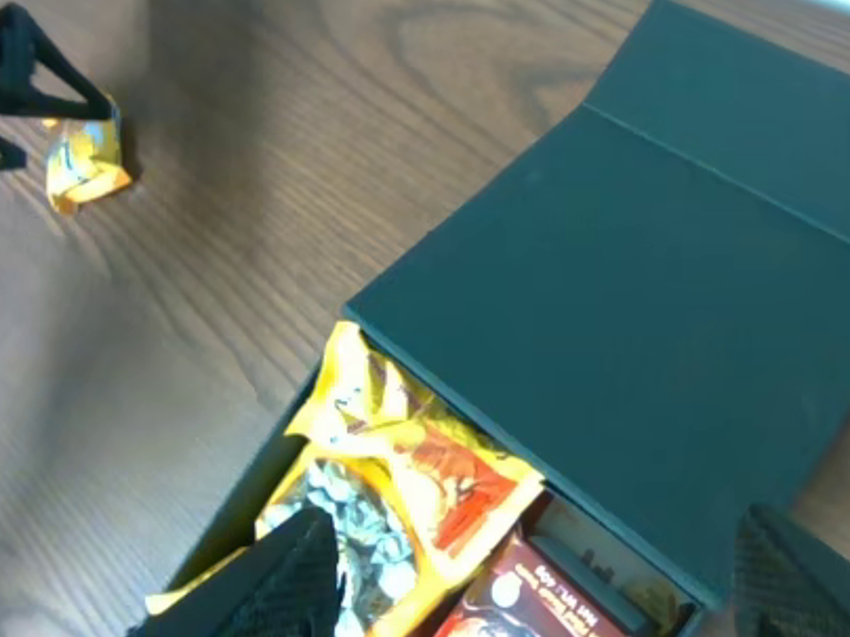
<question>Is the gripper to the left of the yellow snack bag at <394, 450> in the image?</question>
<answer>No.</answer>
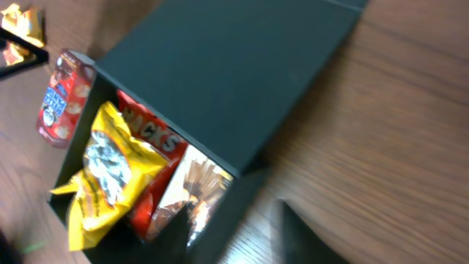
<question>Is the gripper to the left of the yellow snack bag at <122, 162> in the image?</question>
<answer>No.</answer>
